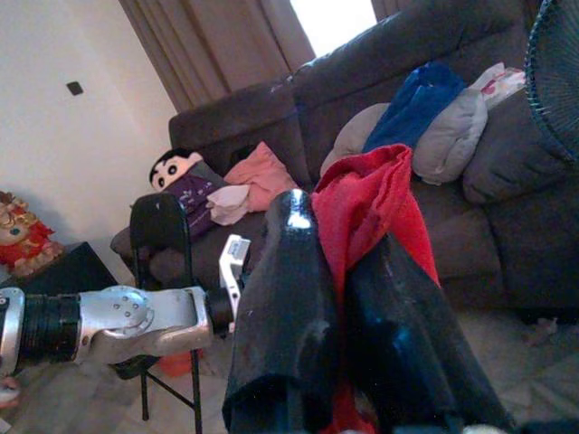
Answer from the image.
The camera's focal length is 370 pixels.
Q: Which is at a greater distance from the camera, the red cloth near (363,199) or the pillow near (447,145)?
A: I'd go with the pillow.
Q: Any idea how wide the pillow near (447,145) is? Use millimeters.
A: Probably around 125 mm.
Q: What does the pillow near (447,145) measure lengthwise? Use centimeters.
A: around 25.7 cm
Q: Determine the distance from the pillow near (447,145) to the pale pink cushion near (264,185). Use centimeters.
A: The distance is about 72.8 cm.
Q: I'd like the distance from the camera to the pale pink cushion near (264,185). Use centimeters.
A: Depth: 144.3 cm.
